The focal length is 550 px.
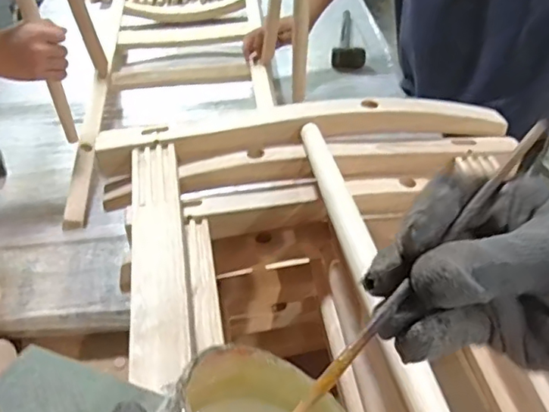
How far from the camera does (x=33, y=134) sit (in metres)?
1.19

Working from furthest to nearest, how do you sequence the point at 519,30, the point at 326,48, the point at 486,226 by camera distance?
the point at 326,48, the point at 519,30, the point at 486,226

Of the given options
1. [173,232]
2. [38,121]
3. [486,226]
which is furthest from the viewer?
[38,121]

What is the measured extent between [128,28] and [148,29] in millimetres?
64

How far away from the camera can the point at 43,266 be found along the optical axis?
2.804ft

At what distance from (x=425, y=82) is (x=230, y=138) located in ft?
2.17

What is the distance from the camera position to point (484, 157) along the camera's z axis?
23.75 inches

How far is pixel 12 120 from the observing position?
123.6cm

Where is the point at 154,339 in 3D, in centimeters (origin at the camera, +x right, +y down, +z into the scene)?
(-8.6, 9.6, 39.5)

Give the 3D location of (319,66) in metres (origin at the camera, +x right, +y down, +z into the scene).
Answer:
(0.118, -0.363, 1.446)

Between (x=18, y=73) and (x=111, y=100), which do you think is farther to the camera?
(x=111, y=100)

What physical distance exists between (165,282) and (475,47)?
2.767 ft

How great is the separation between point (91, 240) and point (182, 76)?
49.4 cm

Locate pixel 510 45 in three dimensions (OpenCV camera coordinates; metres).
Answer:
(0.435, -0.295, 1.037)

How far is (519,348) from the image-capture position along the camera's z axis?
0.778ft

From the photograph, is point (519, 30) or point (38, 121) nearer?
point (519, 30)

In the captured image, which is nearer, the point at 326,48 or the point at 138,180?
the point at 138,180

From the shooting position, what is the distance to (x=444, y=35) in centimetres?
105.4

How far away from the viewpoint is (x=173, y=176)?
21.18 inches

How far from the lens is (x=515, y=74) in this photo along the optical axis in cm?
106.5

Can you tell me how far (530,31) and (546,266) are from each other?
960 mm

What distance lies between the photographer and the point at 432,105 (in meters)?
0.64

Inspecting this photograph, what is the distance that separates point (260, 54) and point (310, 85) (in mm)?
213
